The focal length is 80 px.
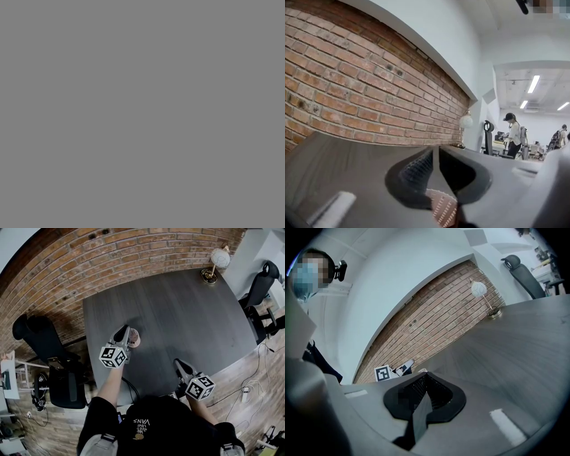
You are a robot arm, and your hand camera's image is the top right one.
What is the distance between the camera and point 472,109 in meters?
1.097

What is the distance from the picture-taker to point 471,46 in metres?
0.886

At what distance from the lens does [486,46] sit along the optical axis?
1.134m

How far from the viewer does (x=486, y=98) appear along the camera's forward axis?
1.100 metres

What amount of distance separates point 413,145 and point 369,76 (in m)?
0.521

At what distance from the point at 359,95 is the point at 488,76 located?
1.492 metres

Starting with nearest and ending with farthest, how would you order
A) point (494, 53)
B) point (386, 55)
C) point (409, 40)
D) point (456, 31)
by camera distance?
point (386, 55)
point (409, 40)
point (456, 31)
point (494, 53)

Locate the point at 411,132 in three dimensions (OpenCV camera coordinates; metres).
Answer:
(-0.109, 0.131, 0.571)

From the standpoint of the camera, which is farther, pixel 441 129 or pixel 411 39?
pixel 441 129

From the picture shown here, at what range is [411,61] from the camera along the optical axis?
50.0cm

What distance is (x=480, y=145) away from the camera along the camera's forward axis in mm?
1101

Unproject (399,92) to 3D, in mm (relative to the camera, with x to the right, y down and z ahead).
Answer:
(-171, -129, 484)

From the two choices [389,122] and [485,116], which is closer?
[389,122]

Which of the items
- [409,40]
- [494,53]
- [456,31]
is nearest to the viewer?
[409,40]

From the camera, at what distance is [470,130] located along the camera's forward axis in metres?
1.057

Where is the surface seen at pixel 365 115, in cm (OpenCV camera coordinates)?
(-31.9, 1.0, 37.7)

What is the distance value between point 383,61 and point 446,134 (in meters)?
0.831

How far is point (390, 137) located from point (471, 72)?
3.559ft

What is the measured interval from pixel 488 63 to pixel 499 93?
10.692 feet

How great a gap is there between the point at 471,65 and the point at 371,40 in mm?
1075

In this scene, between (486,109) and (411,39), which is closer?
(411,39)

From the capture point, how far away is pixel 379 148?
0.388m

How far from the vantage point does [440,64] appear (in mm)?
590
